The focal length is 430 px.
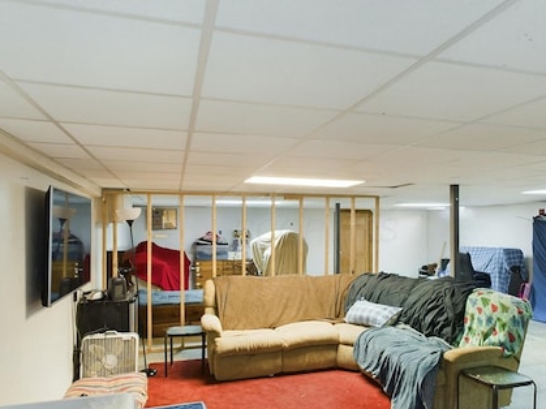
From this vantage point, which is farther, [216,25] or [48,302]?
[48,302]

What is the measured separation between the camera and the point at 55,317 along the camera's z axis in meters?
3.70

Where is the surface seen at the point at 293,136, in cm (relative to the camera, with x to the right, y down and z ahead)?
(12, -37, 235)

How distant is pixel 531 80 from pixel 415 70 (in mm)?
420

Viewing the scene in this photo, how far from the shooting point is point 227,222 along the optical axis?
30.0ft

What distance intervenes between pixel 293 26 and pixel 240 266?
25.0 ft

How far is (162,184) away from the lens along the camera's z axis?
510 cm

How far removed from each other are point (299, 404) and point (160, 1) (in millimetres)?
3405

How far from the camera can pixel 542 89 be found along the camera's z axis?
1.48 metres

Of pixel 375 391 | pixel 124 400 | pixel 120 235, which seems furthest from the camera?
pixel 120 235

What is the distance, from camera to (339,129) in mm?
2182

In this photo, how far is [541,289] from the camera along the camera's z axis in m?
6.74

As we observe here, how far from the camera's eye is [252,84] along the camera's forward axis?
1.53 meters

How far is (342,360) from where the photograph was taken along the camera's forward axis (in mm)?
4391

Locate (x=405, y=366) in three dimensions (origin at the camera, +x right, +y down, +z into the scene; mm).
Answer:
(1065, 1297, 3272)

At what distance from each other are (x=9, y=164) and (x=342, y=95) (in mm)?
2082

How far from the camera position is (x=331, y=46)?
3.92 feet

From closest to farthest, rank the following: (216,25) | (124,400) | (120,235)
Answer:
(216,25) → (124,400) → (120,235)

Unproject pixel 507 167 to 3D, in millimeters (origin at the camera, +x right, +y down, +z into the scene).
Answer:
(1927, -305, 3369)

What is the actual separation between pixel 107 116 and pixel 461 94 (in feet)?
4.94

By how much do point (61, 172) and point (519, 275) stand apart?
23.4 feet

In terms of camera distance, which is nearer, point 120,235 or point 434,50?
point 434,50

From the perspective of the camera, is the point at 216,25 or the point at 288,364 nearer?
the point at 216,25
